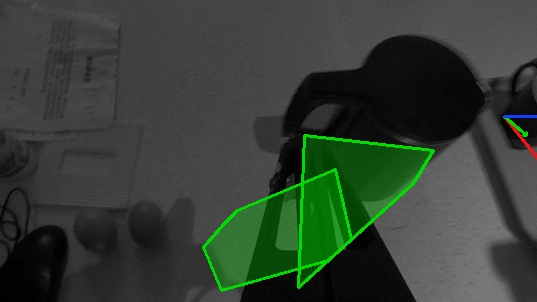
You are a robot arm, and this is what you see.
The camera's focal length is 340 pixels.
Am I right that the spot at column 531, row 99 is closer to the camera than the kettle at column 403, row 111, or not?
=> no
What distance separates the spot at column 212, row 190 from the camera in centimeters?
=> 45.2 centimetres
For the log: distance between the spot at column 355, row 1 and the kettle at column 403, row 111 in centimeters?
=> 36.1 centimetres
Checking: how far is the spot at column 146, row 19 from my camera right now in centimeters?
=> 55.2 centimetres
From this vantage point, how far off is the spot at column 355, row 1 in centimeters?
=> 57.8 centimetres
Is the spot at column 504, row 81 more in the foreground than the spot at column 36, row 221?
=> no
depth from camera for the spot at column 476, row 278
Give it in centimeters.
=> 41.7 centimetres
